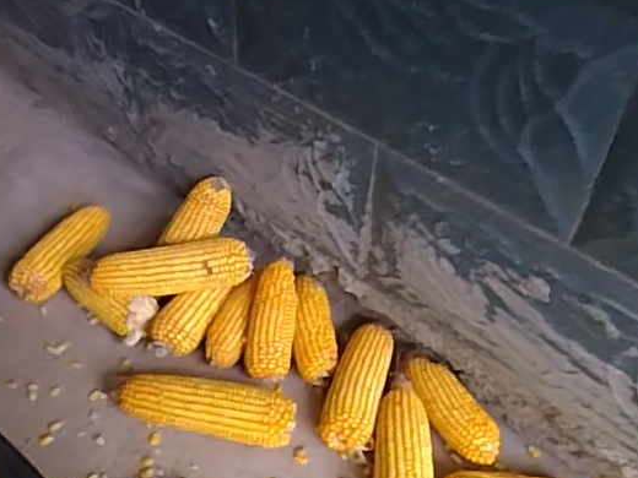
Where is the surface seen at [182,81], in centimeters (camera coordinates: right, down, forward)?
(-16.2, -18.6, 84.1)

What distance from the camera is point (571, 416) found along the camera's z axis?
0.702 meters

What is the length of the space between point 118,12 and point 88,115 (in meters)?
0.269

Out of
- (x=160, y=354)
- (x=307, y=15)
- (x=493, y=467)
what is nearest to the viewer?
(x=307, y=15)

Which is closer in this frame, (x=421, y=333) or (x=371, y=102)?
(x=371, y=102)

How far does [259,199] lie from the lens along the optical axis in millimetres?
869

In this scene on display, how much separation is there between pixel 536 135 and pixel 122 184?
28.39 inches

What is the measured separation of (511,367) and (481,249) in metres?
0.149

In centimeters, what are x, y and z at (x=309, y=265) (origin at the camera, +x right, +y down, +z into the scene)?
(-1.2, 3.3, 88.6)

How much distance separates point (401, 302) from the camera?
0.793m

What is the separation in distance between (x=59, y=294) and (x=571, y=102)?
69.1 centimetres

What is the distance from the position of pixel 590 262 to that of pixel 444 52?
21.2cm

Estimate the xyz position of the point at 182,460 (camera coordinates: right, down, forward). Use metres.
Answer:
(-0.153, 0.247, 0.784)

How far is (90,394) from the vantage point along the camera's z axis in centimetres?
84.5

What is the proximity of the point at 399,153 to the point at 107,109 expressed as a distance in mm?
520

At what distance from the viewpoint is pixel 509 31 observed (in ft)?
1.730

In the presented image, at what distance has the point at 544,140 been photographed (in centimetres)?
55.5

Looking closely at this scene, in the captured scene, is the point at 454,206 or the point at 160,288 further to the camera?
the point at 160,288

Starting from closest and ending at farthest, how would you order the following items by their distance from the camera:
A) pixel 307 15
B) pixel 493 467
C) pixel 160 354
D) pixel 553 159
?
pixel 553 159, pixel 307 15, pixel 493 467, pixel 160 354

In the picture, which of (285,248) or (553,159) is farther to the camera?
(285,248)

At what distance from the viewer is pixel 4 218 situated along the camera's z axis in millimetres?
1024

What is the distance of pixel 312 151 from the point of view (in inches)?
29.36

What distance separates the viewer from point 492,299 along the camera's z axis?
0.684m
